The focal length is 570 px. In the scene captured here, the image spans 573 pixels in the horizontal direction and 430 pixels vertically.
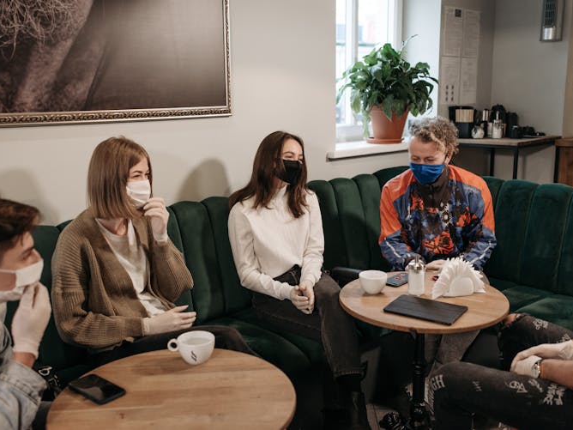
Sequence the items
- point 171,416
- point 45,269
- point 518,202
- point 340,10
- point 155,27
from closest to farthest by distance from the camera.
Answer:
1. point 171,416
2. point 45,269
3. point 155,27
4. point 518,202
5. point 340,10

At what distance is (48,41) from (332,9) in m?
1.61

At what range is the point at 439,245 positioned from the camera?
2511 millimetres

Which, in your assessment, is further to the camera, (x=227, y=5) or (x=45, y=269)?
(x=227, y=5)

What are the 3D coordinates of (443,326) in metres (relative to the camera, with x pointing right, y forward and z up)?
(0.47, 1.72, -0.34)

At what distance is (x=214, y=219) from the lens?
8.11ft

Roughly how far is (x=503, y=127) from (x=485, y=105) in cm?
43

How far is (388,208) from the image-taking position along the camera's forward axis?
259 cm

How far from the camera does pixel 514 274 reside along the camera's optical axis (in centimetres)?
292

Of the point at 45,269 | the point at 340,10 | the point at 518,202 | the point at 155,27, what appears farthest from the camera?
the point at 340,10

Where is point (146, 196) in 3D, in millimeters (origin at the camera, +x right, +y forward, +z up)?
(-475, 1915, 61)

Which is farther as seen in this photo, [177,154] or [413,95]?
[413,95]

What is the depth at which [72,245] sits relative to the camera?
1.76m

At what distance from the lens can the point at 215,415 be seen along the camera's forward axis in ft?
4.12

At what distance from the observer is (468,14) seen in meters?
4.12

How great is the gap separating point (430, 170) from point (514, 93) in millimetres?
2432

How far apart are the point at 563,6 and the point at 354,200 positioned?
250 cm

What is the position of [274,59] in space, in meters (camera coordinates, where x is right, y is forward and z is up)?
(-0.06, 2.88, 0.79)

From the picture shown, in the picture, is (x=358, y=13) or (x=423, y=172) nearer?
(x=423, y=172)

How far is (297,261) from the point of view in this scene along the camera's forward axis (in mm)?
2404

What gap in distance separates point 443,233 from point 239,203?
0.91 m

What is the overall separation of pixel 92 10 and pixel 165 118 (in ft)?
1.71

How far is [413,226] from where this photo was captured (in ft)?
8.39
